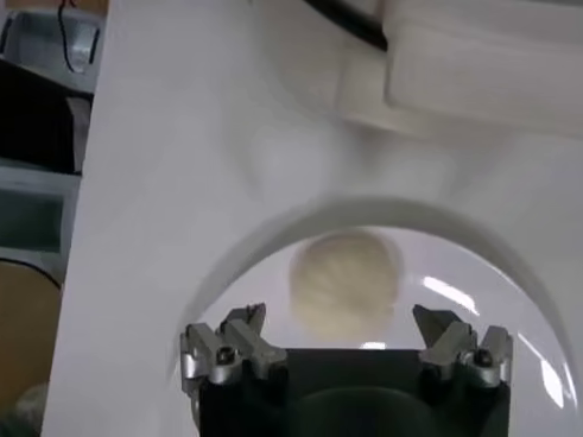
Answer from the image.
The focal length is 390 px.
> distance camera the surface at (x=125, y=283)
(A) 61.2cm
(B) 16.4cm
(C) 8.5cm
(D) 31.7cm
D
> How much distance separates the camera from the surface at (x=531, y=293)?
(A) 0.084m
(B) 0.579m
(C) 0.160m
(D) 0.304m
D
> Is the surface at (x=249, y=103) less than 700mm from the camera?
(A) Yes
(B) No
A
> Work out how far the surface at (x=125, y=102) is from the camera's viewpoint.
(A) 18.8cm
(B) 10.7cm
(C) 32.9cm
C
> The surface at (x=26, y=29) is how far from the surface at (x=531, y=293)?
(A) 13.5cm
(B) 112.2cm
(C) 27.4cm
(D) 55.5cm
B
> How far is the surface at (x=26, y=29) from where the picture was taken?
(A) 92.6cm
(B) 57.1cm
A
